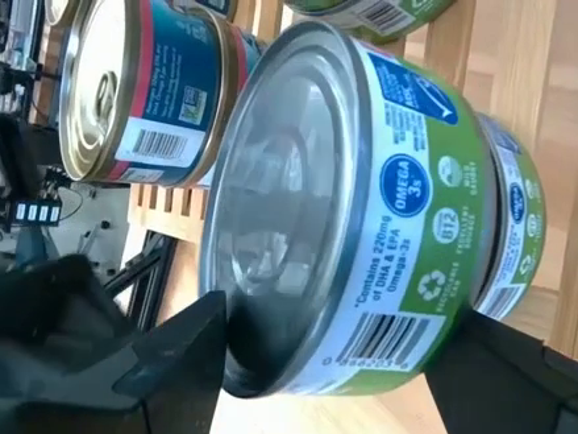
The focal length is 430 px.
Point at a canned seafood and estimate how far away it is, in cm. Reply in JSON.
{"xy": [352, 205], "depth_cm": 7.0}
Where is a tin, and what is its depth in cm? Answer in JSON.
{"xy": [145, 100], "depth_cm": 16.4}
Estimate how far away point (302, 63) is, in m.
0.09
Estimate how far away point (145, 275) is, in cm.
67.0
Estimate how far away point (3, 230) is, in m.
0.15
